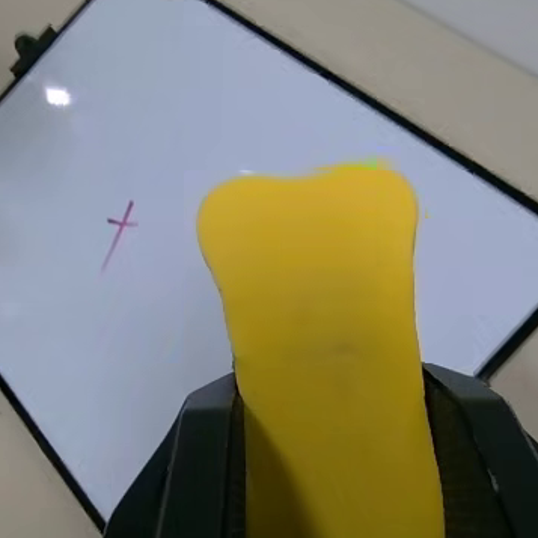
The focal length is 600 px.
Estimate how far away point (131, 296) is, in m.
0.249
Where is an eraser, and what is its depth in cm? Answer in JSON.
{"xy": [327, 369], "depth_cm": 8.7}
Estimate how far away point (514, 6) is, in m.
0.320
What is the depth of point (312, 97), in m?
0.242
